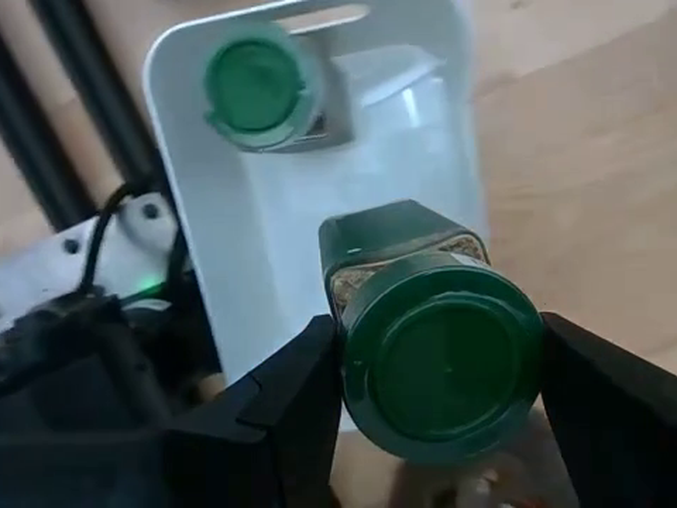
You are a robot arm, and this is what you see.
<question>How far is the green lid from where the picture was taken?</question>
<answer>90mm</answer>
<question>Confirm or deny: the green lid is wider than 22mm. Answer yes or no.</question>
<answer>Yes</answer>
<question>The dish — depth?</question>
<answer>274mm</answer>
